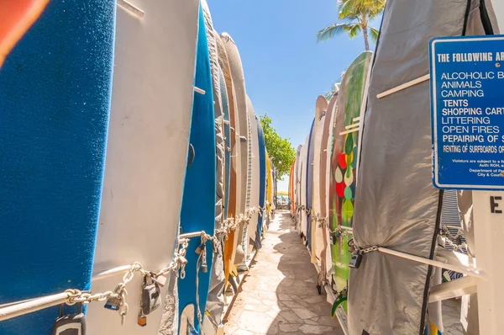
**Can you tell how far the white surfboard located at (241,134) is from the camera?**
The camera is 4032 millimeters from the white surfboard located at (241,134).

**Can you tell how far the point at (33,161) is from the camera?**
The camera is 977 millimeters from the point at (33,161).

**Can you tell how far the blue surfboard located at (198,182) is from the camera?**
The camera is 2343 millimeters from the blue surfboard located at (198,182).

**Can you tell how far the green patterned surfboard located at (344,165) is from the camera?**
The camera is 3021 millimeters from the green patterned surfboard located at (344,165).

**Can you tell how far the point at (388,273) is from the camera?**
The camera is 1918 millimeters from the point at (388,273).

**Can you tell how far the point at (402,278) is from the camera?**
The camera is 1835 millimeters from the point at (402,278).

